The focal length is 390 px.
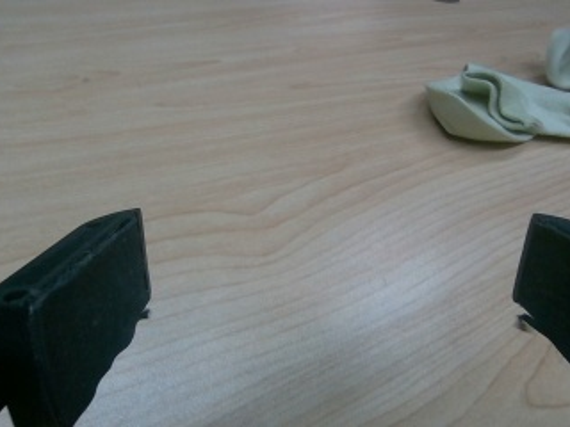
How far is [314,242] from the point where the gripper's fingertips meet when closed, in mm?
59

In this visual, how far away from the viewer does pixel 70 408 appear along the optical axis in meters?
0.06

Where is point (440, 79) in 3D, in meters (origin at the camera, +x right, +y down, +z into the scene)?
(0.124, -0.107, 0.304)

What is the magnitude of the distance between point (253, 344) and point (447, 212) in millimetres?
118

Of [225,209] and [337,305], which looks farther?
[225,209]

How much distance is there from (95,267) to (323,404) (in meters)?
0.09

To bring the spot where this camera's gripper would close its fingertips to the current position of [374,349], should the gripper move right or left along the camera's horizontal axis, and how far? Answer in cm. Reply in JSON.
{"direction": "right", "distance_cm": 2.0}

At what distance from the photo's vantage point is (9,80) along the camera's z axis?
0.26 meters

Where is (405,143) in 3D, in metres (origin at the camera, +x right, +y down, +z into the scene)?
(0.074, -0.043, 0.234)

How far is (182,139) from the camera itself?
0.22 m

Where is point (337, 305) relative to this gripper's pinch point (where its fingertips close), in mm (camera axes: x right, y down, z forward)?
(8, 28, 37)

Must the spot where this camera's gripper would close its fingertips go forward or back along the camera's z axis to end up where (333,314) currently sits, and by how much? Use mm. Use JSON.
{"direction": "forward", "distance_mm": 34}

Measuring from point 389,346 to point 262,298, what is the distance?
50 mm

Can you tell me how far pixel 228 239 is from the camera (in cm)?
17.1

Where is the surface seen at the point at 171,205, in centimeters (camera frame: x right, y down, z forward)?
(-5.3, -0.4, 18.3)

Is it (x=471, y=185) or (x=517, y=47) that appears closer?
(x=471, y=185)

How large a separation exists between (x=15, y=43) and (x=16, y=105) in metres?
0.10

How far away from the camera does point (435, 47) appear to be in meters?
0.35

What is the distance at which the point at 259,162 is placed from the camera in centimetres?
21.1

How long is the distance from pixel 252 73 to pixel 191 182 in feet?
0.42

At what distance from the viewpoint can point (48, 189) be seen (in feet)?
0.61

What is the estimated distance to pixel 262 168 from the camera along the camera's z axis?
20.7cm

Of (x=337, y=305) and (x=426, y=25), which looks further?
(x=426, y=25)

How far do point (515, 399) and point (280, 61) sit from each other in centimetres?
26.8

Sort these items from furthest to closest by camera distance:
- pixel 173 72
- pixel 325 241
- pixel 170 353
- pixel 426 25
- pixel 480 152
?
pixel 426 25 → pixel 173 72 → pixel 480 152 → pixel 325 241 → pixel 170 353

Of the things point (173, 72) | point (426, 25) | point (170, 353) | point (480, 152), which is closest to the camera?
point (170, 353)

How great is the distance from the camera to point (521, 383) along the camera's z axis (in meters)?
0.13
